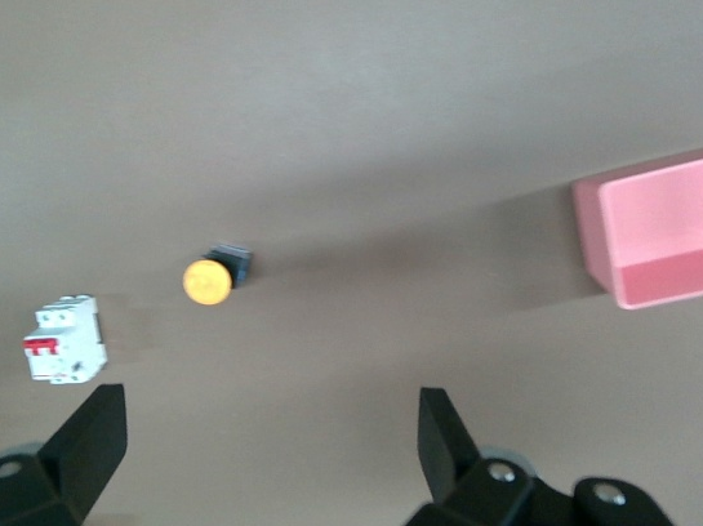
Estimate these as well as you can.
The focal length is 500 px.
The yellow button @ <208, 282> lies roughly 27 centimetres from the fingertips.
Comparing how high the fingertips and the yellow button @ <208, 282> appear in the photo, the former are lower.
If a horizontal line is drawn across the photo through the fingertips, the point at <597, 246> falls above it.
